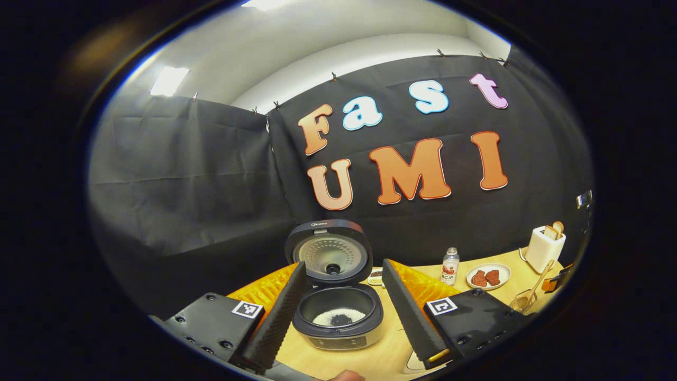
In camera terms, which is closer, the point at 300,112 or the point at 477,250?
the point at 477,250

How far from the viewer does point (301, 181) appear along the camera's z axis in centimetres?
115.1

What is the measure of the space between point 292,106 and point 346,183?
861 mm

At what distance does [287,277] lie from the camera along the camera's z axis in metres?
0.111

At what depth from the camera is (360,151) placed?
85.2 centimetres

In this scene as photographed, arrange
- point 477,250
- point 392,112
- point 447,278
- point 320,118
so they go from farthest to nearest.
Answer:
point 320,118, point 392,112, point 477,250, point 447,278

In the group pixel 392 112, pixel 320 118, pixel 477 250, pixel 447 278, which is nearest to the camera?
pixel 447 278

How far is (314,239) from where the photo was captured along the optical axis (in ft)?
1.290

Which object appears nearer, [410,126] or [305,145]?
[410,126]

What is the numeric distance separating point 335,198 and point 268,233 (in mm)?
464

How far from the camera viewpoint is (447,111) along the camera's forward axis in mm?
594

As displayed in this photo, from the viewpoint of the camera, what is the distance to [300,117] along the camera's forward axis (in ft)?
3.588

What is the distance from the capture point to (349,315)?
1.239 feet

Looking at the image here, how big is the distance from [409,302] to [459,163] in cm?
75.9

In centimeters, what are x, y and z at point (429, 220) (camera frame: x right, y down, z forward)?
(41.9, 14.6, 69.5)

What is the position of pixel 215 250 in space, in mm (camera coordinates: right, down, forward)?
(-586, 311, 600)

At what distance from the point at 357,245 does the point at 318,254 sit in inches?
4.44

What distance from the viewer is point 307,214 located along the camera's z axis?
1143 mm

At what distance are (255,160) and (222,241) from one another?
64.8 centimetres

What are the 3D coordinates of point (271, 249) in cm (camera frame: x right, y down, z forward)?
(-40.4, 38.3, 89.5)

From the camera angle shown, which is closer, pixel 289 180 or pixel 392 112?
pixel 392 112

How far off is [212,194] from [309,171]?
0.612 metres

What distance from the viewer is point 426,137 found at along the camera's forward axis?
2.179 feet
